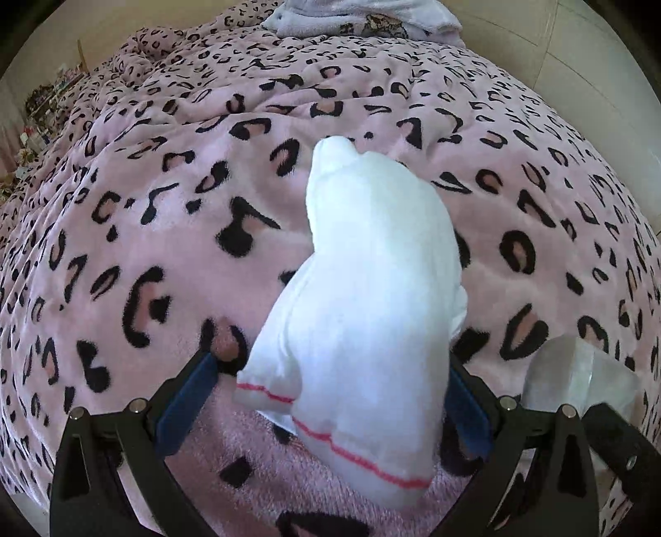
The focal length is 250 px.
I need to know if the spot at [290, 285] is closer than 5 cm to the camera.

No.

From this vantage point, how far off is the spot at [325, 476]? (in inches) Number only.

3

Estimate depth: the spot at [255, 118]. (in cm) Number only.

18

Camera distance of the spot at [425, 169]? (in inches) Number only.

6

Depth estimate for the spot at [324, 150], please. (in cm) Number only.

9

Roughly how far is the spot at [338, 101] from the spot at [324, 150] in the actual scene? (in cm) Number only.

14

